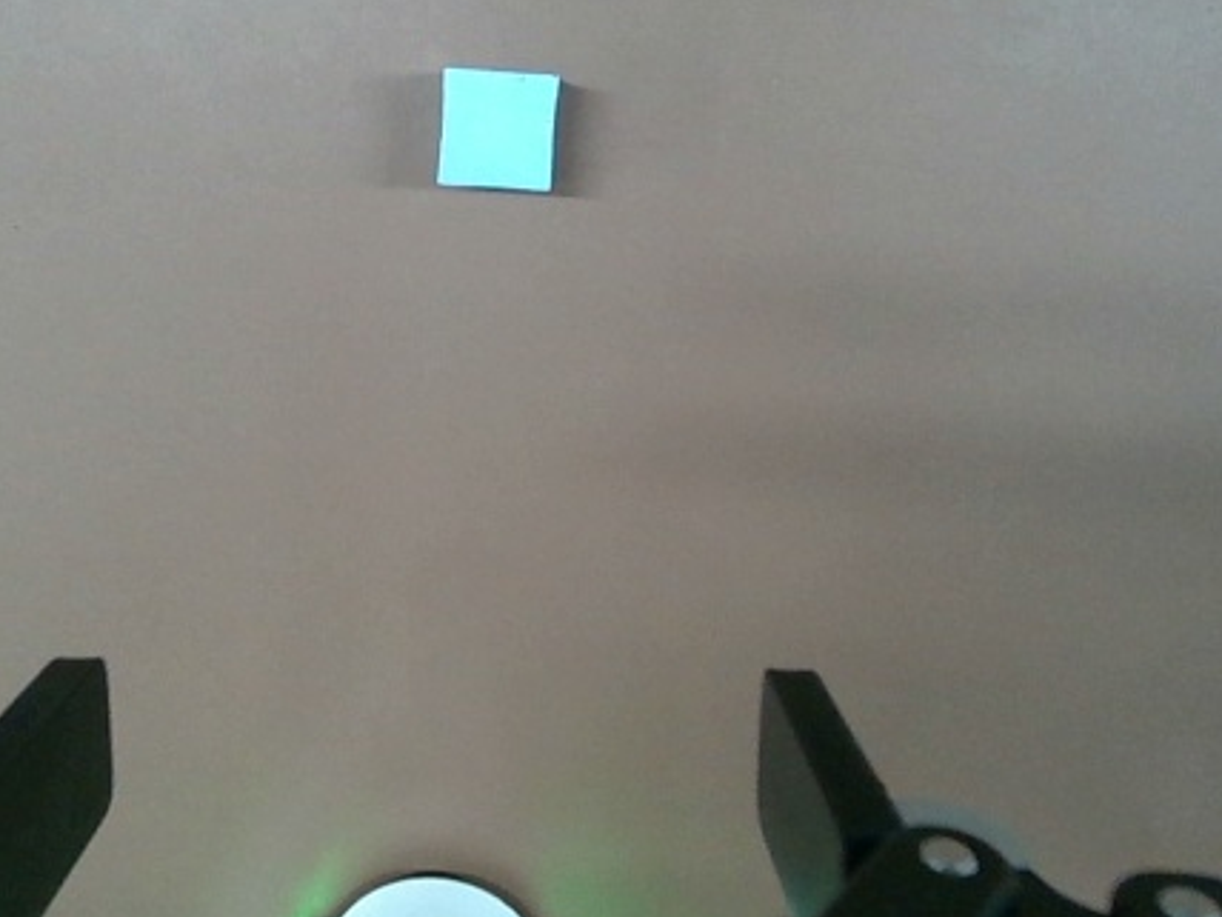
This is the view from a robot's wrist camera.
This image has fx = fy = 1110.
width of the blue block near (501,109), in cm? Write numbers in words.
six centimetres
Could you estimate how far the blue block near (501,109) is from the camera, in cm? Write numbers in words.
fifty-six centimetres
